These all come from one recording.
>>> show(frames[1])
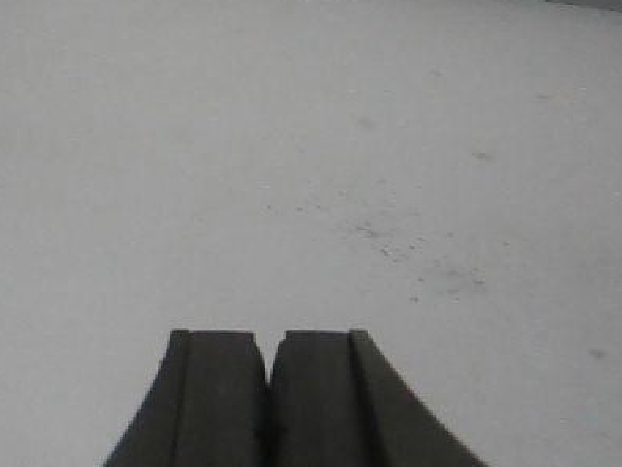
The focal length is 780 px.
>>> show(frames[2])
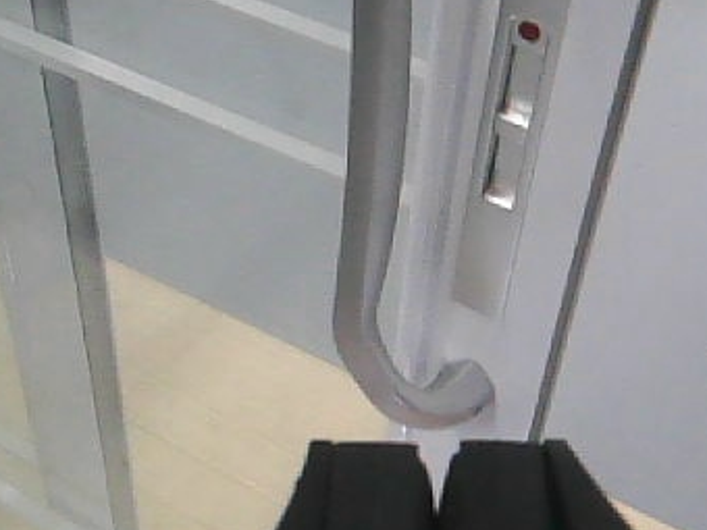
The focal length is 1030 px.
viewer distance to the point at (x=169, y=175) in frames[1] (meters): 1.98
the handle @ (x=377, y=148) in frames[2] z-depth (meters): 0.37
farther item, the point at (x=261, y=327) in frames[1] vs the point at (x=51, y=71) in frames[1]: point at (x=51, y=71) in frames[1]
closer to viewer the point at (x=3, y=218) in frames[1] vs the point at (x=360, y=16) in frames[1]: point at (x=3, y=218) in frames[1]
